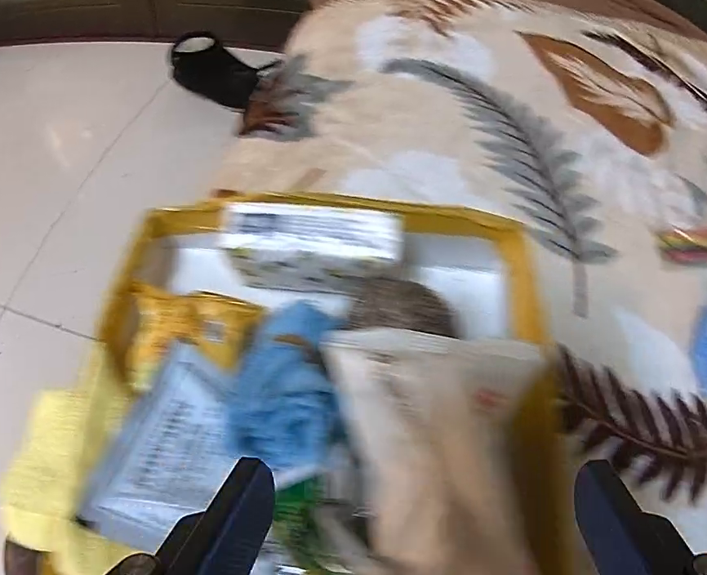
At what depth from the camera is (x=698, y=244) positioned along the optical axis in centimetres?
25.3

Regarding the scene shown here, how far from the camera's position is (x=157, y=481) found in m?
0.151

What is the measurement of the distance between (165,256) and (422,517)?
18.1 centimetres

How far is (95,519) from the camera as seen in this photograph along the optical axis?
0.137 metres

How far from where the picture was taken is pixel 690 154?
0.336 meters

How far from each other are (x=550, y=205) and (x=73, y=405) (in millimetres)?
275

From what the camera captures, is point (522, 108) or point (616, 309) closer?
point (616, 309)

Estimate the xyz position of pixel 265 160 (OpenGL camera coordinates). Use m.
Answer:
(-0.056, 0.079, -0.304)

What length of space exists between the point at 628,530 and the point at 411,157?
0.259 m

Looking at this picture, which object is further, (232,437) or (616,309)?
(616,309)

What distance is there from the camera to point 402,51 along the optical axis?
363 mm

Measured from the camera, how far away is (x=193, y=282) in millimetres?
245

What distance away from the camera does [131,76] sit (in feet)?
3.421

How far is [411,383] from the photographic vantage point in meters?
0.150

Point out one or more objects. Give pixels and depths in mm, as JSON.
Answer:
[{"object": "yellow-rimmed box", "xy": [525, 303], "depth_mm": 205}, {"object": "leaf-patterned blanket", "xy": [513, 123], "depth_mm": 324}, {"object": "large pale packet", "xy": [447, 483], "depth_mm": 135}, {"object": "white tissue pack", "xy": [313, 246], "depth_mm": 197}, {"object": "blue plush toy", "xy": [284, 393], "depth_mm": 172}, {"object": "yellow snack bag", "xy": [186, 323], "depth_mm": 201}]

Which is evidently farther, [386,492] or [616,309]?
[616,309]

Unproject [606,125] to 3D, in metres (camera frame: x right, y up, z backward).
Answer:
(0.187, 0.128, -0.333)

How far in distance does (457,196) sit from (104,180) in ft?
2.609
